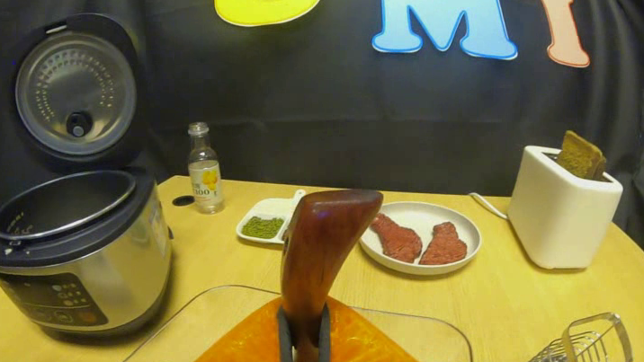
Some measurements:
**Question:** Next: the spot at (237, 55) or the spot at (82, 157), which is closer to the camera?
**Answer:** spot at (82, 157)

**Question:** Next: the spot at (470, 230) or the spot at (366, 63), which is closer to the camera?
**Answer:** spot at (470, 230)

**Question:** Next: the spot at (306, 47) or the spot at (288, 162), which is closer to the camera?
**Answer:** spot at (306, 47)

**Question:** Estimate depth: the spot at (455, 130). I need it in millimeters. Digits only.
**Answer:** 625

